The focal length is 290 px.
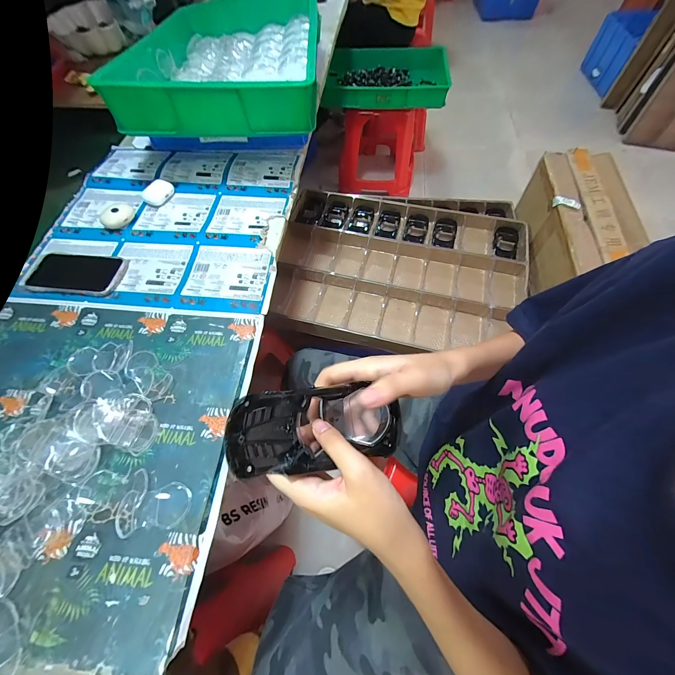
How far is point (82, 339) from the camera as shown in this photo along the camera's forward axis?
0.443m

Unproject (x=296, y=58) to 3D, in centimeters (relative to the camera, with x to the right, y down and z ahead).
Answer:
(-8.8, -60.0, 61.6)

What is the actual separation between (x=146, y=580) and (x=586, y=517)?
1.351 ft

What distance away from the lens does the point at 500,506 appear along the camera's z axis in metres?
0.305

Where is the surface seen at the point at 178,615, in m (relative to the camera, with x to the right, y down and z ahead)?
(-0.162, 0.284, 0.294)

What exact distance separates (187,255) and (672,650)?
0.648 metres

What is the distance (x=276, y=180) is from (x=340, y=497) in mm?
600

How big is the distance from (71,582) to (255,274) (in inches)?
17.14

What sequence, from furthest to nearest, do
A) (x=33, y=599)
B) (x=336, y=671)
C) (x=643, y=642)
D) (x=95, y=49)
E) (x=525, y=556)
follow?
(x=95, y=49) → (x=336, y=671) → (x=33, y=599) → (x=525, y=556) → (x=643, y=642)

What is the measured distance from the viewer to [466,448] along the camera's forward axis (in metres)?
0.376

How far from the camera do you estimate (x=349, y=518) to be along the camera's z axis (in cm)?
19.3

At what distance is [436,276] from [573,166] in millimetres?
467

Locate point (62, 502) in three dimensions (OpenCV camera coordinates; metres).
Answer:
(-0.318, 0.190, 0.332)

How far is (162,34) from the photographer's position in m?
0.725

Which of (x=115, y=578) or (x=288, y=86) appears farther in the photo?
(x=288, y=86)

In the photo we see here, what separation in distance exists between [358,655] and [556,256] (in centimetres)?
88.1

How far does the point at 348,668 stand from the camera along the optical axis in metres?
0.407

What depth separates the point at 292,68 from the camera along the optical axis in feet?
2.038

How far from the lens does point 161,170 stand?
615mm

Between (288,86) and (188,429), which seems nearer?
(188,429)

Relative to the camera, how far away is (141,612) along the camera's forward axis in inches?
11.54

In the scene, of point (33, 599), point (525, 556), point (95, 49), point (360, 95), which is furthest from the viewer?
point (360, 95)

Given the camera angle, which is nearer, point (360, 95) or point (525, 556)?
point (525, 556)
